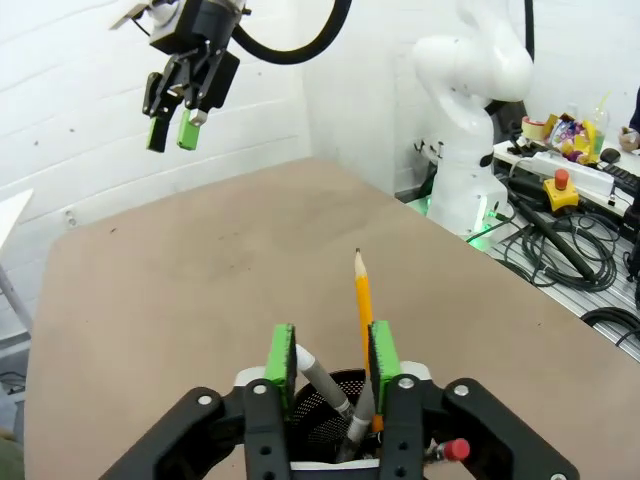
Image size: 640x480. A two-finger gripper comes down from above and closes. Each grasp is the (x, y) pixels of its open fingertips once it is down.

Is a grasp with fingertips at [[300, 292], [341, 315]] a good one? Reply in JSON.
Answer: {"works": false, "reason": "finger_hits_object"}

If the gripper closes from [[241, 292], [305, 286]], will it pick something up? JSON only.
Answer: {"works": false, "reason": "misses"}

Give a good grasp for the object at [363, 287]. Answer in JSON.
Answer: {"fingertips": [[336, 313], [383, 302]]}

